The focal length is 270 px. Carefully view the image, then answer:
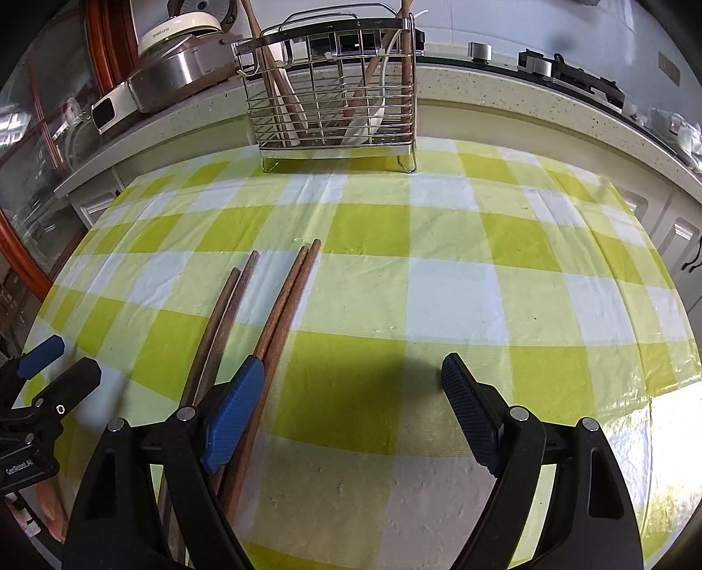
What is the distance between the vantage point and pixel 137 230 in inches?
9.47

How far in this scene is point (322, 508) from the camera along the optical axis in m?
0.086

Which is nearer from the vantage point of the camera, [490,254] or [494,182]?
[490,254]

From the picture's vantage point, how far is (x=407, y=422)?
0.109 meters

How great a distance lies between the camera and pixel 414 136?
20.5 centimetres

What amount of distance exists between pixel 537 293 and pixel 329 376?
5.28 inches

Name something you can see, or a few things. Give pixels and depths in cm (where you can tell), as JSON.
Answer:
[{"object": "wire caddy", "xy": [334, 97]}, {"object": "tabletop", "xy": [461, 285], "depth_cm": 15.1}]

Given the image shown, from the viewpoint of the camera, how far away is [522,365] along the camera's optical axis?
11.7 centimetres

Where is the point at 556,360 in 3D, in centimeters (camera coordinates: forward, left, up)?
(11.4, -11.2, -3.9)

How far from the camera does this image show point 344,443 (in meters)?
0.105

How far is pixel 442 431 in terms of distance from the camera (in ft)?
0.341

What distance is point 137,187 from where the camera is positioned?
0.337 metres

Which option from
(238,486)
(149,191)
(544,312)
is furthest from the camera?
(149,191)

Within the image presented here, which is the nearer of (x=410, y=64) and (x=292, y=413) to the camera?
(x=292, y=413)

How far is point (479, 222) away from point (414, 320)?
0.103 meters

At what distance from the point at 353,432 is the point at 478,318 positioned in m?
0.088

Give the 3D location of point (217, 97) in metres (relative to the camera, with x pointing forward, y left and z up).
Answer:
(0.251, 0.174, 0.248)

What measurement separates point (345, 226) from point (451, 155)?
164mm
